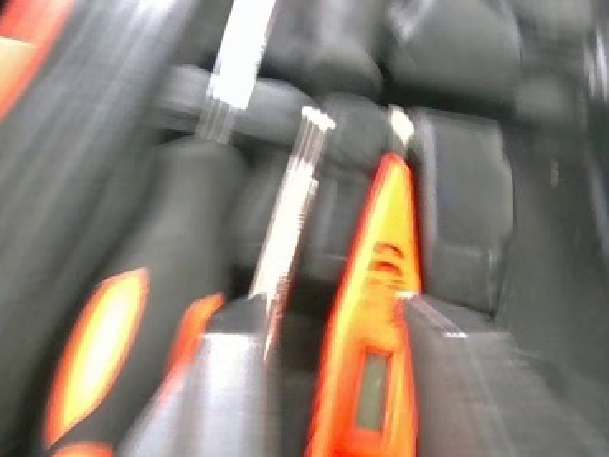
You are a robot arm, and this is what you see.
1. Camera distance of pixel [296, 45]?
Roughly 7 in.
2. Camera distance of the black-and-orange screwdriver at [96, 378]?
Roughly 4 in.
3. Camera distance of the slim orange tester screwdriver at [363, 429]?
Roughly 4 in.
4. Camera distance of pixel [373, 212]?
Roughly 5 in.
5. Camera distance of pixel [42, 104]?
Roughly 5 in.
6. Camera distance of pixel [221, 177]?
Roughly 5 in.
